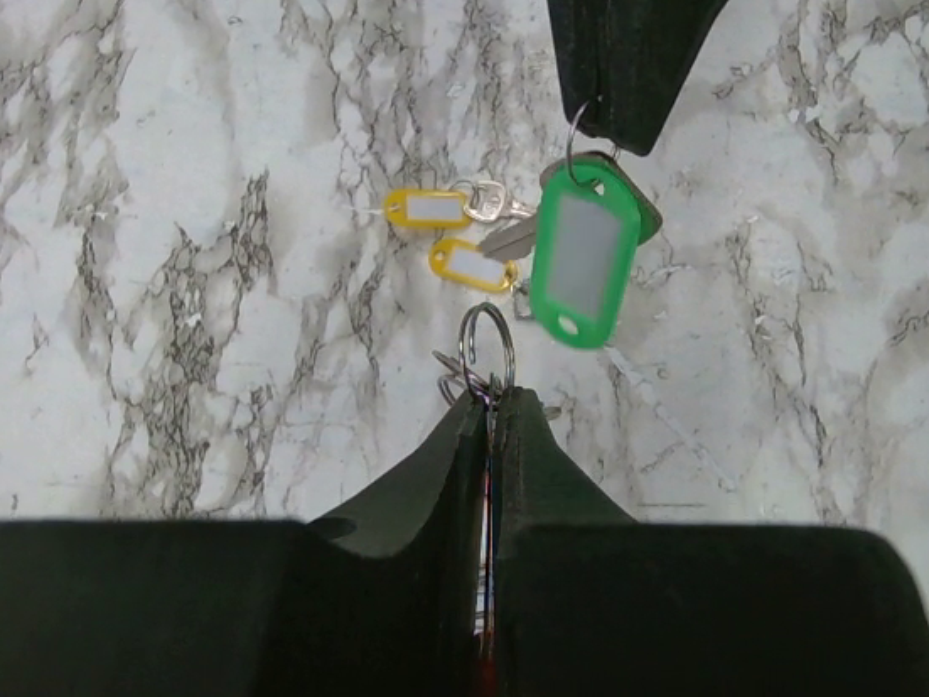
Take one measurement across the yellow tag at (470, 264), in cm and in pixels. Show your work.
Physical size ≈ 4.9 cm
Endpoints: (430, 251), (515, 280)
Size in pixels = √((515 - 430)² + (280 - 251)²) = 90 px
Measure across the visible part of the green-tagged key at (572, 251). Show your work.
Physical size ≈ 2.0 cm
Endpoints: (536, 245), (631, 261)
Size in pixels = √((631 - 536)² + (261 - 245)²) = 96 px
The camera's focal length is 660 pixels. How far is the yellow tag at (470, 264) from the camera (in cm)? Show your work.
Distance = focal length × physical size / size in pixels = 660 × 4.9 / 90 = 35.9 cm
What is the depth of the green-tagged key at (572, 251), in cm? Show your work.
Distance = focal length × physical size / size in pixels = 660 × 2.0 / 96 = 13.8 cm
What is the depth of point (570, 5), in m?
0.11
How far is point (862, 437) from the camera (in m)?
0.33
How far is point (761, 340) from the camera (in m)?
0.34
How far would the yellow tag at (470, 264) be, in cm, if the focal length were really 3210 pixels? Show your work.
Distance = focal length × physical size / size in pixels = 3210 × 4.9 / 90 = 174.8 cm
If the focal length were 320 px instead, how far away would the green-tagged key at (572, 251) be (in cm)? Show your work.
Distance = focal length × physical size / size in pixels = 320 × 2.0 / 96 = 6.7 cm
